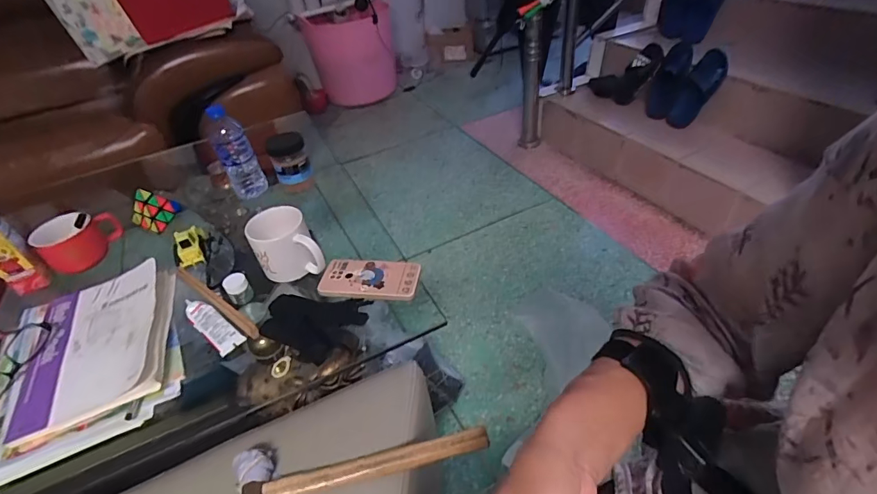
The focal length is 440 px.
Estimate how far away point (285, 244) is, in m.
0.670
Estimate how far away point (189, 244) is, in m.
0.769
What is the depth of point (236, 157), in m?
0.871
